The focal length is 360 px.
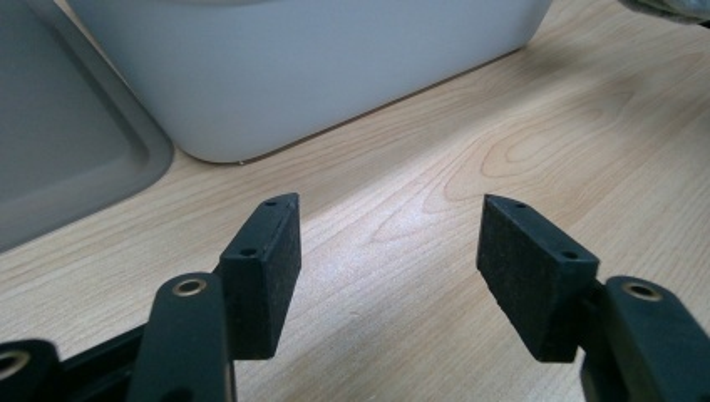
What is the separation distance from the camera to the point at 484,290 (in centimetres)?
14.4

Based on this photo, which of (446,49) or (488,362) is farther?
(446,49)

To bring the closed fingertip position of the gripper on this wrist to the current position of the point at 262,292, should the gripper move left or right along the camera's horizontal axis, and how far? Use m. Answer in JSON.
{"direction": "left", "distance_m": 0.027}

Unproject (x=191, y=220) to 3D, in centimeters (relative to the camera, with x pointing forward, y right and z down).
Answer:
(15.0, -6.8, 0.8)

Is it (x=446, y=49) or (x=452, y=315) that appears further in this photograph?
(x=446, y=49)

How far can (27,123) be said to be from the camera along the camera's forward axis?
171 millimetres

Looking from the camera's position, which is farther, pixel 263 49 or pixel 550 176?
pixel 550 176

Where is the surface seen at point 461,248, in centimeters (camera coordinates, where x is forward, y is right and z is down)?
(15.6, 4.5, 2.0)

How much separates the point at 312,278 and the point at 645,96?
11.36 inches

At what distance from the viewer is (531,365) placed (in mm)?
126

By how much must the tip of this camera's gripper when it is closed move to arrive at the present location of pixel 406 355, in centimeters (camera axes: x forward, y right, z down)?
(1.0, 0.8, 4.5)

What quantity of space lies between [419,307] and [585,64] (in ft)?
0.894

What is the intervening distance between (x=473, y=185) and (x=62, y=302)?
0.175 metres

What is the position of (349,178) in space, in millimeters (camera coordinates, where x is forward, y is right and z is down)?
(177, -3, -11)

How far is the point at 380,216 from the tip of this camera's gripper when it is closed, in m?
0.049

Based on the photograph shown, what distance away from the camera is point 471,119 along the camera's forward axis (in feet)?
0.728

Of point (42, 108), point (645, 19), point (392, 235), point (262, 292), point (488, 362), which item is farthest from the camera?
point (645, 19)

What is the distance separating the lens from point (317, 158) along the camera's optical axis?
0.600 ft

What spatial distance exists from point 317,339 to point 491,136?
0.154m

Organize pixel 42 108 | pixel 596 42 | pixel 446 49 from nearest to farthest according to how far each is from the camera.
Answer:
pixel 42 108, pixel 446 49, pixel 596 42

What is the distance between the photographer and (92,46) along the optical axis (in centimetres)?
22.3

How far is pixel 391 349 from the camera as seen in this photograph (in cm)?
12.4

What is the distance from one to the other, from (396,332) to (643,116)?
0.805 ft

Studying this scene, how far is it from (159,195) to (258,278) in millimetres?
111

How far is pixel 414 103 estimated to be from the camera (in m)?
0.227

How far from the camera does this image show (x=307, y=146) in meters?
0.188

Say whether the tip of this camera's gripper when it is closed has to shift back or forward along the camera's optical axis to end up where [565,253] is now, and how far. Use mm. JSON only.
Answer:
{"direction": "back", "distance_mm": 44}
